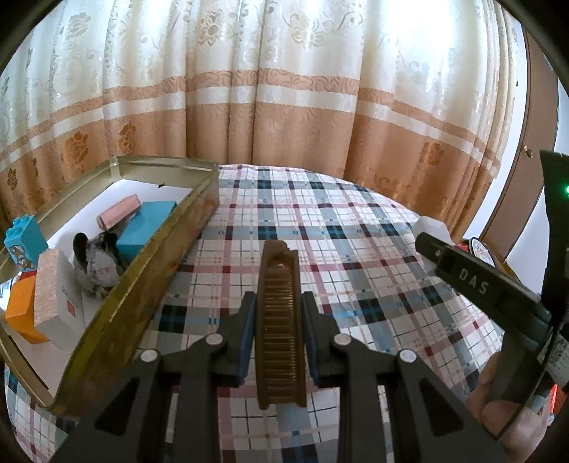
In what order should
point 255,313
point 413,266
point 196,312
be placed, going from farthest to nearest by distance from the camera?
point 413,266
point 196,312
point 255,313

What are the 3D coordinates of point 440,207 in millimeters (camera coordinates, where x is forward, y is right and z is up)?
(518, 489, 109)

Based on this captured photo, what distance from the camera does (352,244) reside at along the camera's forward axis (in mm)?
241

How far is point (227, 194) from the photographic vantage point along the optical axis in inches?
11.41

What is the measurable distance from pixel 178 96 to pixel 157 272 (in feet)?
1.106

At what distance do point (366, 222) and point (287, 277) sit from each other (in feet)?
0.630

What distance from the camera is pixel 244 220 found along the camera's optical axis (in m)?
0.254

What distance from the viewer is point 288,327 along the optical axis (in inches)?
3.95

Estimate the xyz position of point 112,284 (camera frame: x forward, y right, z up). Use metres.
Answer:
(0.122, -0.120, -0.029)

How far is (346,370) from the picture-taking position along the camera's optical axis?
6.4 centimetres

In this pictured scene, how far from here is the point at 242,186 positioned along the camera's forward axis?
0.309m

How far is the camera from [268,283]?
0.393ft

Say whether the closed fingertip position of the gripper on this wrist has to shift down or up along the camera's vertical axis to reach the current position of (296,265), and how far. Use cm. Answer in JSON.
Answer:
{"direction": "up", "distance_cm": 2.2}

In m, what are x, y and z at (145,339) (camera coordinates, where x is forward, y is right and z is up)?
(0.129, -0.099, -0.072)

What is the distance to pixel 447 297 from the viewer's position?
18.1 cm

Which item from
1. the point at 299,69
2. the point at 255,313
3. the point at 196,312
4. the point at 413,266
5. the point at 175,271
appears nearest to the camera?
the point at 255,313

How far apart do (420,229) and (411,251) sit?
7.9 cm

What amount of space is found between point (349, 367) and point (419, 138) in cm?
58.7

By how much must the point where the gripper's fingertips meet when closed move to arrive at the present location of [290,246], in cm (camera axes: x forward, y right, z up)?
(9.7, 1.3, 3.2)

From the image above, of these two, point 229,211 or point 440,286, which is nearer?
point 440,286

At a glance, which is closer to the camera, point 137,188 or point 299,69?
point 137,188

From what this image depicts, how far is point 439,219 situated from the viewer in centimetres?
53.3

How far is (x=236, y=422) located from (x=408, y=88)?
65.0 centimetres

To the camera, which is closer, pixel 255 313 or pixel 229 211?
pixel 255 313

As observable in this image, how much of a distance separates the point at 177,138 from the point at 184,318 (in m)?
0.350

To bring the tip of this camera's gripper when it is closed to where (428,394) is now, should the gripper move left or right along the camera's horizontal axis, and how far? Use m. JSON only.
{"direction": "right", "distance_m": 0.050}

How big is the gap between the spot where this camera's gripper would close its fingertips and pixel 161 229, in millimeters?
96
